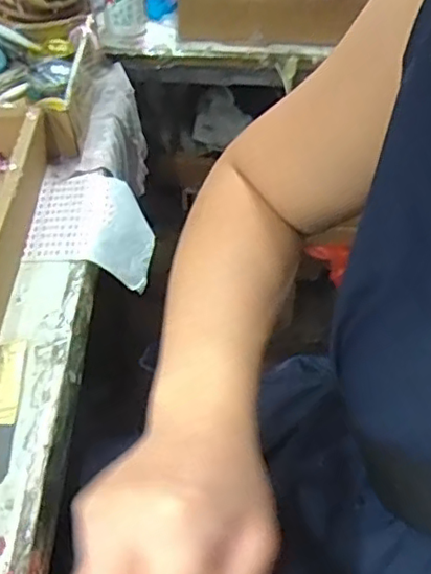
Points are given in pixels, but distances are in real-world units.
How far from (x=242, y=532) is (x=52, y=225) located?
0.36 meters

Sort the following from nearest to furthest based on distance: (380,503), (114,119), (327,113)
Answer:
(380,503)
(327,113)
(114,119)

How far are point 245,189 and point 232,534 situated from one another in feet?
0.72

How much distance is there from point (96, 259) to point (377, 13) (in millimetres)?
299

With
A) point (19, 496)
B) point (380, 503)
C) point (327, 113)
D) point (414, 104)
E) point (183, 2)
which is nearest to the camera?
point (414, 104)

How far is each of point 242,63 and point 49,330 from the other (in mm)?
456

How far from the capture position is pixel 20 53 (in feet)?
2.21

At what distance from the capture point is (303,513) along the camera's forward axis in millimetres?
367

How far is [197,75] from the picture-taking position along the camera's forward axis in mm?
785

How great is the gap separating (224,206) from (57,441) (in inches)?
7.26

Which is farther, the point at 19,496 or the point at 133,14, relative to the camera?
the point at 133,14

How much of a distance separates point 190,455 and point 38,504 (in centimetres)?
15.1

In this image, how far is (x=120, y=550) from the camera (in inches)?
9.35

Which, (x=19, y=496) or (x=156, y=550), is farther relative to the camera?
(x=19, y=496)

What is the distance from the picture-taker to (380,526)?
29.4cm

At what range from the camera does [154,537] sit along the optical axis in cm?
23.3

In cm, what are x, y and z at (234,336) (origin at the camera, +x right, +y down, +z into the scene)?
(1.0, 2.6, 33.2)

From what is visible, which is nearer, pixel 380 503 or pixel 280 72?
pixel 380 503

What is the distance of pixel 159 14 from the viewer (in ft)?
2.69

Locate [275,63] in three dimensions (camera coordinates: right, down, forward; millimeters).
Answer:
(70, -263, 774)

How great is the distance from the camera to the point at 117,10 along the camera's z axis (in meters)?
0.75

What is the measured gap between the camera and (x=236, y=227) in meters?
0.39

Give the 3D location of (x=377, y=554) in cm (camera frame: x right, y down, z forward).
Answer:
(7.2, 12.0, 28.8)
